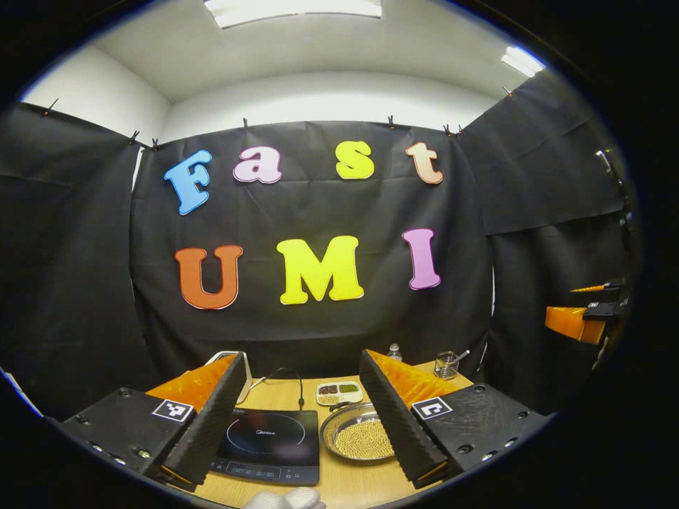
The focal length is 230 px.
> For this image, determine the depth of the spot at x=271, y=229. A rough figure will do. Say it as you would aloud.
Nine hundred six millimetres.
> For this image, determine the depth of the spot at x=374, y=336. A rough figure will do. Say it as you would aloud.
Nine hundred eighteen millimetres.
> For this image, determine the depth of the spot at x=478, y=254. A rough figure will do. Say it as you would aloud.
One thousand two millimetres.
> For this image, determine the depth of the spot at x=204, y=145. A rough figure will do. Say it as you would aloud.
Eight hundred eighty-seven millimetres.
> For this image, determine the depth of the spot at x=407, y=161. A rough figure will do. Say it as you would aloud.
One thousand fifty-four millimetres.
> For this image, determine the depth of the spot at x=146, y=312. A rough figure will do. Say it as you would aloud.
Seven hundred twenty-nine millimetres.
